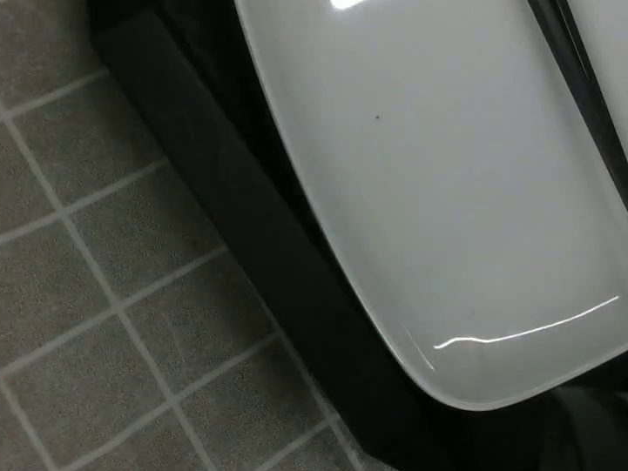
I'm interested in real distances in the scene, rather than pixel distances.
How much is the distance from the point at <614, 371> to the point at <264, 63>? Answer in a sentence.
It comes to 0.198 m.
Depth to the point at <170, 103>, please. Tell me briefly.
Depth: 0.273 m.
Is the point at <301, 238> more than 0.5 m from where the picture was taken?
nope
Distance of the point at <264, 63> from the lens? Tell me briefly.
Depth: 0.298 m.
